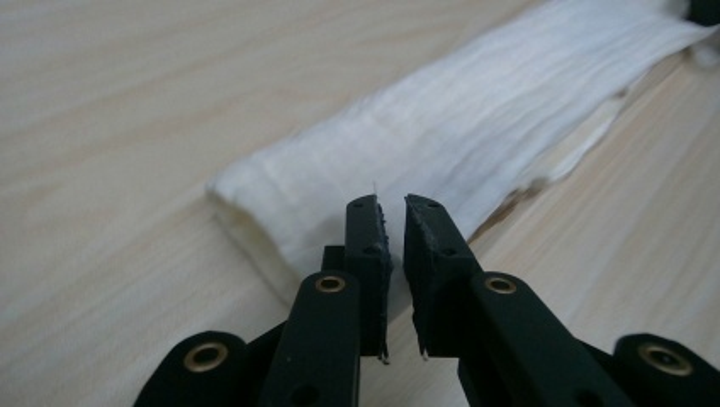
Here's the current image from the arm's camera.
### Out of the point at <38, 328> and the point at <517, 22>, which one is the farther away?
The point at <517, 22>.

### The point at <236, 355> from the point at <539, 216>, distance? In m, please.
0.13m.

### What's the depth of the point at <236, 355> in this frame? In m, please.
0.06m.

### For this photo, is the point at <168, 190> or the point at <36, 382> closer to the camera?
The point at <36, 382>.

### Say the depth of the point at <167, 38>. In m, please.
0.18m.

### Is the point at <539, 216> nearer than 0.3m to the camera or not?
Yes.

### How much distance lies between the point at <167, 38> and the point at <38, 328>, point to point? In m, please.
0.14m.

